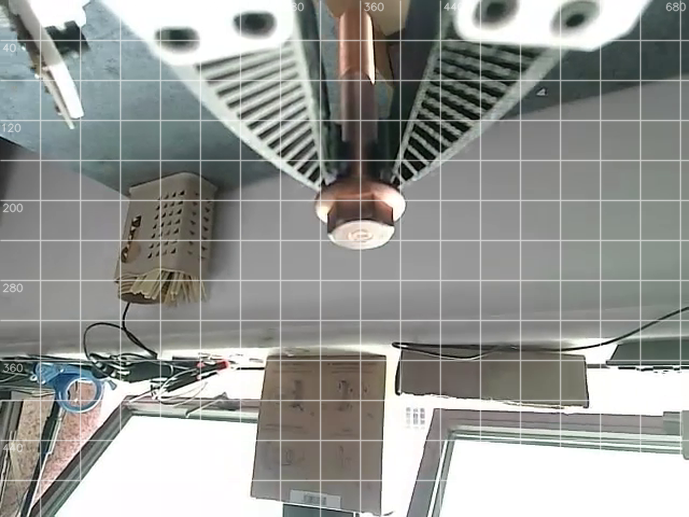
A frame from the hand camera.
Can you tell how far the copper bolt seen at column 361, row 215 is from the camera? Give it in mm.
around 120 mm
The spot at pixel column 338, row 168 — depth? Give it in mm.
around 124 mm
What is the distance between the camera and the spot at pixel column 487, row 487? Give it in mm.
around 854 mm
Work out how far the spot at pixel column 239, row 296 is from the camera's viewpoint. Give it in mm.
around 710 mm
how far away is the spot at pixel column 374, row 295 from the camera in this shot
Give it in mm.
around 597 mm
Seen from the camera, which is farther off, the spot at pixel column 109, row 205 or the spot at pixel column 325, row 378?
the spot at pixel column 109, row 205
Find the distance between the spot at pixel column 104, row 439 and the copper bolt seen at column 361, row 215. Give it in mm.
around 1466 mm
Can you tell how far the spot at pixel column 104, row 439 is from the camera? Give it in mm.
around 1329 mm
